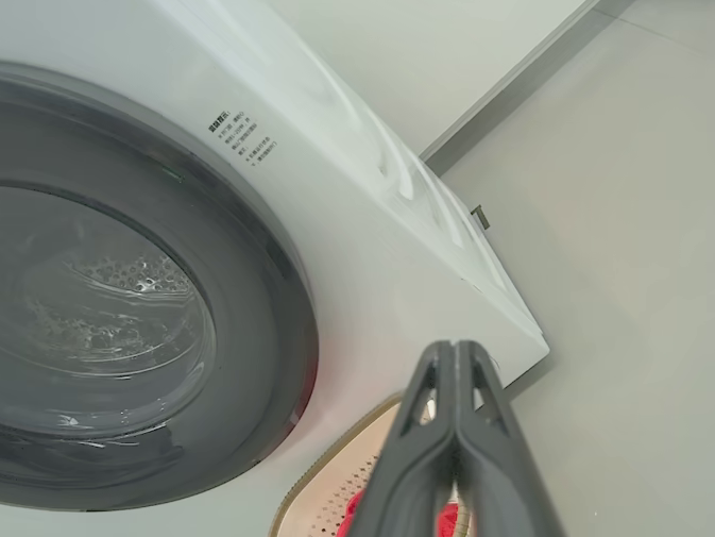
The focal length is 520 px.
(1) Would you say the point at column 608, row 488 or the point at column 607, row 351 is farther from the camera?
[A] the point at column 608, row 488 [B] the point at column 607, row 351
Solution: [B] the point at column 607, row 351
(2) Camera-to-point at column 649, row 446 range?
[A] 92.8 cm [B] 46.6 cm [C] 131.1 cm [D] 65.8 cm
Solution: [B] 46.6 cm
(3) Along the viewing direction, how far away is the point at column 600, row 421?
[A] 82.6 cm [B] 52.5 cm
Solution: [B] 52.5 cm
(4) Compute the depth of the point at column 615, row 507 in camera coordinates.
[A] 45.7 cm [B] 9.6 cm [C] 20.9 cm [D] 4.4 cm
Solution: [A] 45.7 cm
(5) From the point at column 608, row 488, how far is the point at column 607, row 351?
[A] 10.6 cm [B] 15.9 cm [C] 7.1 cm
Solution: [B] 15.9 cm
